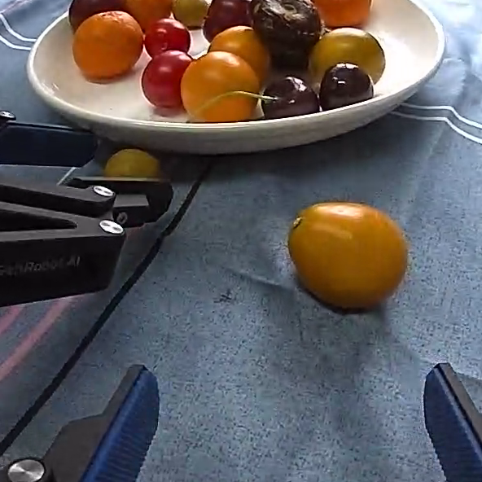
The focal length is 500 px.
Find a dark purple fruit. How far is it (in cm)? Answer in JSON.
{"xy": [346, 85], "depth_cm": 22.8}
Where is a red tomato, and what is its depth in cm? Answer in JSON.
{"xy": [160, 81], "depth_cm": 24.3}
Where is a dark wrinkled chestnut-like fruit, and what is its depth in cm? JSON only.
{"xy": [287, 23], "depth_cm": 24.0}
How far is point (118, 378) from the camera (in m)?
0.157
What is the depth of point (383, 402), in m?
0.152
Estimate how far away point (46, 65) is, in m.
0.265
